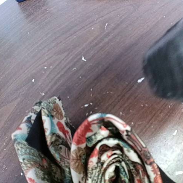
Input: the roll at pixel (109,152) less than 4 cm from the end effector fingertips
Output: yes
